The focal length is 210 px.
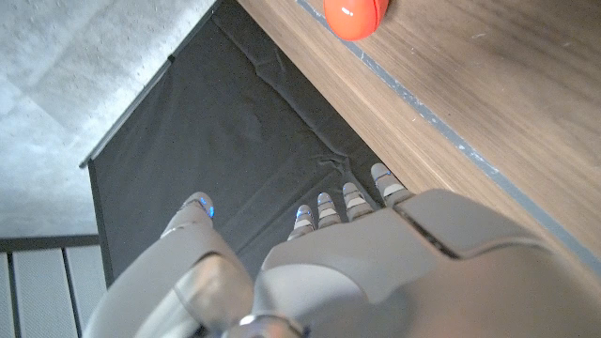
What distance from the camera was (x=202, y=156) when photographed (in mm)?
663

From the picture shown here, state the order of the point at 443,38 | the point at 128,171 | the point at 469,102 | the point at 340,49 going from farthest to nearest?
the point at 128,171
the point at 340,49
the point at 469,102
the point at 443,38

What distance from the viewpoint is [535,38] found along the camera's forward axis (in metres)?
0.11

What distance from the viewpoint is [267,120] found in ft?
1.98

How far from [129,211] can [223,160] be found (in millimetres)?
423

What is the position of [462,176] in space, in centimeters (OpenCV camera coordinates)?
(21.1, 0.3, 26.5)

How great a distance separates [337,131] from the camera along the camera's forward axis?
1.728ft

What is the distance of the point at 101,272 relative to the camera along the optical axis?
1263 mm

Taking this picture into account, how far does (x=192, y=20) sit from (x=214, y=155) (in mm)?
498

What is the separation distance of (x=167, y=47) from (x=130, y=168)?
1.454ft

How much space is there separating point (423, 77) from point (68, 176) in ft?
4.72

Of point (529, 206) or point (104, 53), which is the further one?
point (104, 53)

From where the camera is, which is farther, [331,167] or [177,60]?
[177,60]

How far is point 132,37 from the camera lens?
0.72 meters

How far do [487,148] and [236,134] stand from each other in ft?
1.88

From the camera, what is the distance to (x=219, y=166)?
2.054ft

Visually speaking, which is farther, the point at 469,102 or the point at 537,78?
the point at 469,102

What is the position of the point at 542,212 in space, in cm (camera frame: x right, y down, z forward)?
(22.7, 3.2, 19.2)

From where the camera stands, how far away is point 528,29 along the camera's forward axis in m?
0.12

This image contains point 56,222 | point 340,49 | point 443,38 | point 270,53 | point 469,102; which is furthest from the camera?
point 56,222

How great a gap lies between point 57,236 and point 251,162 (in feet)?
4.83

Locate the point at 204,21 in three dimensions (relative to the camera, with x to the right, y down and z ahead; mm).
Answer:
(-353, -544, 805)

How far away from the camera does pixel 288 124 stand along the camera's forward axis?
0.57 meters
